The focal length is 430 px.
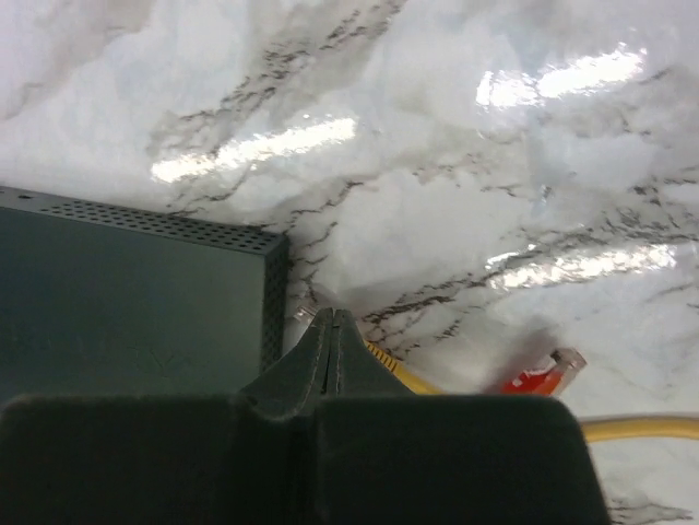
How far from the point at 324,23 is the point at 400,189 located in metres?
0.06

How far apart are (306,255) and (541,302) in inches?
3.36

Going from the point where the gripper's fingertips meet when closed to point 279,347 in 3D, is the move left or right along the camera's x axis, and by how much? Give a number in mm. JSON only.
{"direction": "left", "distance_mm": 23}

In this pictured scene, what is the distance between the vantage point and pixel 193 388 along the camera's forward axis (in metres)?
0.15

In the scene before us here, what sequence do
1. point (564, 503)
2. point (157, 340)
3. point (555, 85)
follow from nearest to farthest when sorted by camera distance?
point (564, 503), point (555, 85), point (157, 340)

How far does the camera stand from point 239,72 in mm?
143

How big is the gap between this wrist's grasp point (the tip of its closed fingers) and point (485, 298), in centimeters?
5.4

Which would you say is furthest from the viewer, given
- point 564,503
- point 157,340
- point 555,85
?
point 157,340

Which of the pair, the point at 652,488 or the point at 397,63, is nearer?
the point at 397,63

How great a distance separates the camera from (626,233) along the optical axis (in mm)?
138

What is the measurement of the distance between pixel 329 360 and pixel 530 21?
11.3cm

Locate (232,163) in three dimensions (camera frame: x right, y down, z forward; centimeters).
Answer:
(-4.3, -3.6, 15.3)

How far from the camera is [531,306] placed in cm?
15.1

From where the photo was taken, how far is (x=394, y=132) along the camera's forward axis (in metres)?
0.14

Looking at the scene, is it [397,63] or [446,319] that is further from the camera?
[446,319]

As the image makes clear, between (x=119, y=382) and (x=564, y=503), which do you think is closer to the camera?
(x=564, y=503)

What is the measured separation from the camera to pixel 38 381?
0.17 metres

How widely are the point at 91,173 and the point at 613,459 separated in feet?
0.76

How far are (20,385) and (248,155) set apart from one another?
131 mm

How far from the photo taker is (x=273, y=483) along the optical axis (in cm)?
4.9

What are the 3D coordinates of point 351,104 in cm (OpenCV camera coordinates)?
(0.0, -5.3, 14.0)

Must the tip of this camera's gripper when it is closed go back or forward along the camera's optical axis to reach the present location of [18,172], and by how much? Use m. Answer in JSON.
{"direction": "forward", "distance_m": 0.021}

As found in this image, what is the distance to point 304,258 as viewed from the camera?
16.0cm

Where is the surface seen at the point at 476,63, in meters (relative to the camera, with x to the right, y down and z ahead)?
(0.038, -0.061, 0.130)

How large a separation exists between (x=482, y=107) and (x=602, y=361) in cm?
9.9

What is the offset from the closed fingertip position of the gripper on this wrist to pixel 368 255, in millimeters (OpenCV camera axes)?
(12, -23, 6)

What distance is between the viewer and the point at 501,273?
0.489 feet
